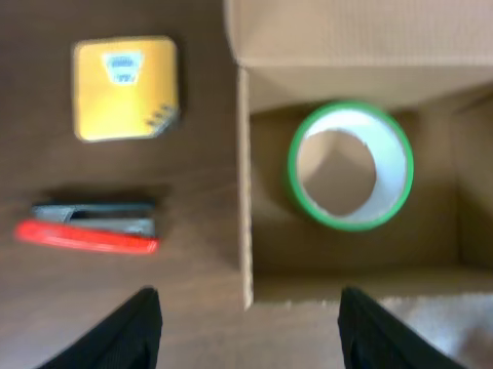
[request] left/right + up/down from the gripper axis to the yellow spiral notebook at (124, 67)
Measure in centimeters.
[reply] Left by 10.4 cm and up by 4.0 cm
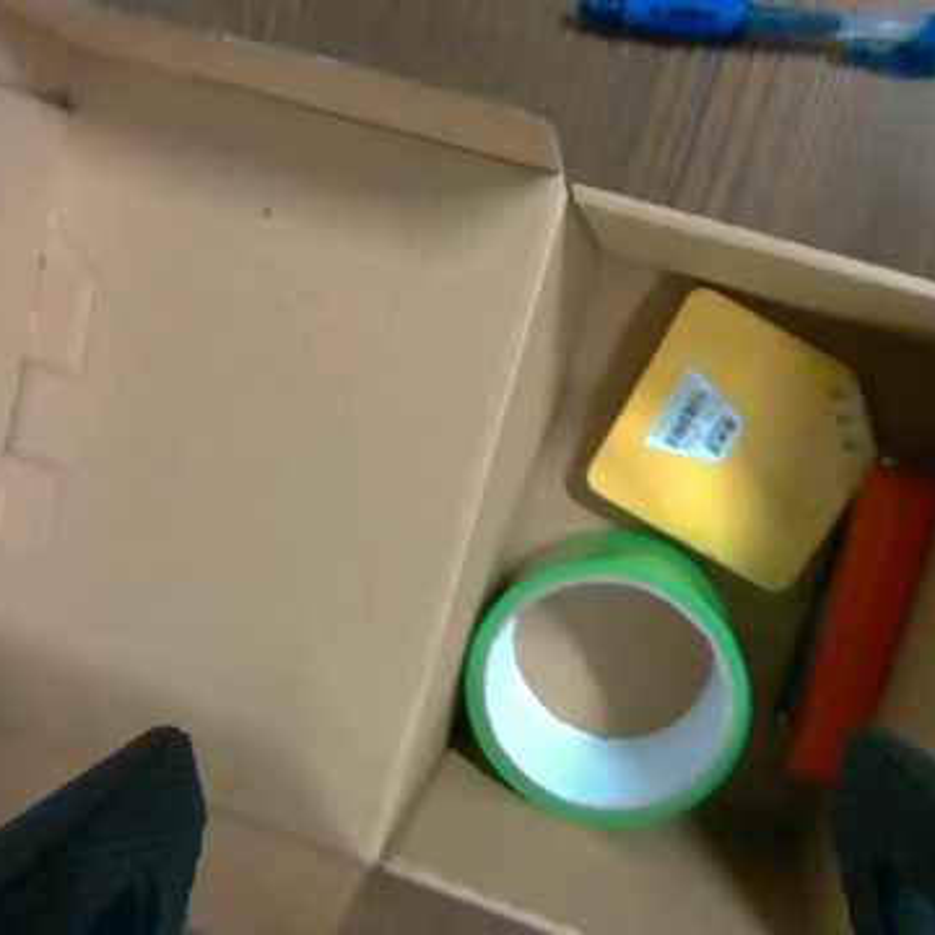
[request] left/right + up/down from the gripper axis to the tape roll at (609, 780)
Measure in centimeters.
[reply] Right by 2.9 cm and down by 15.0 cm
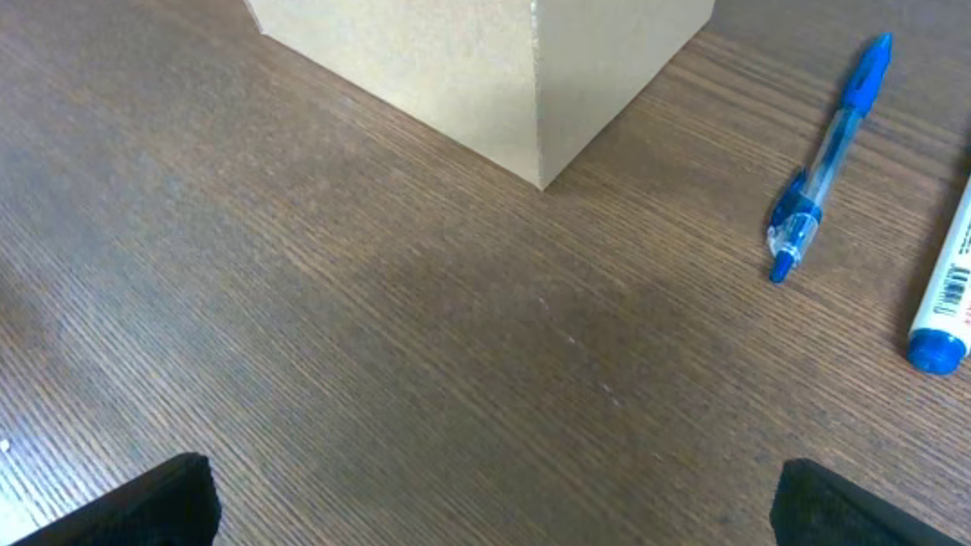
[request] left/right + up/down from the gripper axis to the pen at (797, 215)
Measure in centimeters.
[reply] Right by 10.9 cm and up by 0.0 cm
